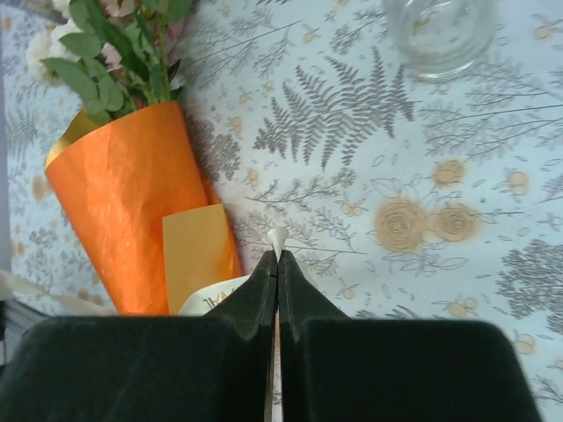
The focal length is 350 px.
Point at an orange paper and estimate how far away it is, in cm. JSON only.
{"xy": [129, 175], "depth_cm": 31.3}
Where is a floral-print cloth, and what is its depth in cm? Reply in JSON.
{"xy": [415, 191], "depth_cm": 27.6}
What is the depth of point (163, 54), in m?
0.34
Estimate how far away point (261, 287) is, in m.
0.10
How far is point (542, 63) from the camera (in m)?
0.23
